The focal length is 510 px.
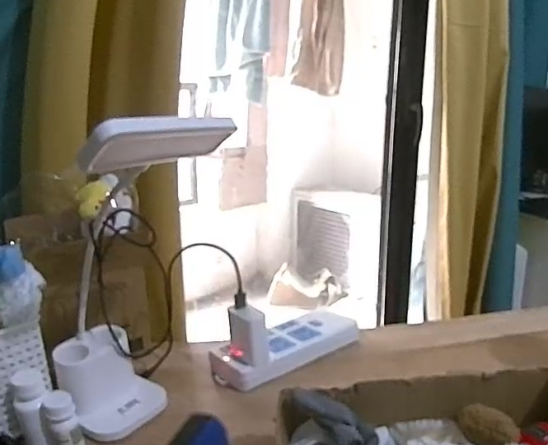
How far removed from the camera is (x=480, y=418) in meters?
0.359

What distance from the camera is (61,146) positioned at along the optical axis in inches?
24.13

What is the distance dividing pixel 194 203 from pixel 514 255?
1750 millimetres

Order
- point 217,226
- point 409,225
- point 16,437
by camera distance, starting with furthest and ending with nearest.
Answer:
1. point 217,226
2. point 409,225
3. point 16,437

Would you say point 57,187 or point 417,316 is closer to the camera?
point 57,187

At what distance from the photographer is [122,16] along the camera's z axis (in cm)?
64.2

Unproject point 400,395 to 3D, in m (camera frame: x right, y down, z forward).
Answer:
(0.105, 0.149, 0.408)

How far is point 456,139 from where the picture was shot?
3.618 feet

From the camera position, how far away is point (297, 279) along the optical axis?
277.8cm

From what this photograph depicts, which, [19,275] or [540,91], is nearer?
[19,275]

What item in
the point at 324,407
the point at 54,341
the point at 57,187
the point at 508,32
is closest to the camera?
the point at 324,407

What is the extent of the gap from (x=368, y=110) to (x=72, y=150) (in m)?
1.367

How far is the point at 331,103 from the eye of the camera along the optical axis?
1853mm

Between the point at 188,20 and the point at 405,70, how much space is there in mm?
911

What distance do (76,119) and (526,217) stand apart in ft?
4.080

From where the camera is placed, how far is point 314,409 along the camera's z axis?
0.382 m

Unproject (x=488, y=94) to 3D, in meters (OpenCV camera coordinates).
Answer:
(0.515, -0.333, 1.155)

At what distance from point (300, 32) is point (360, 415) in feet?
5.497

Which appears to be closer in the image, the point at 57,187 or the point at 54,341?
the point at 54,341

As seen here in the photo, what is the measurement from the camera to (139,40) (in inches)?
25.43

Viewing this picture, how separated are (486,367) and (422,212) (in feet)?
3.188

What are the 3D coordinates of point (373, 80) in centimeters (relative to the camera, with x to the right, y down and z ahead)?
(34.1, -52.2, 177.2)

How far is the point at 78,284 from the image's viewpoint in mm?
542
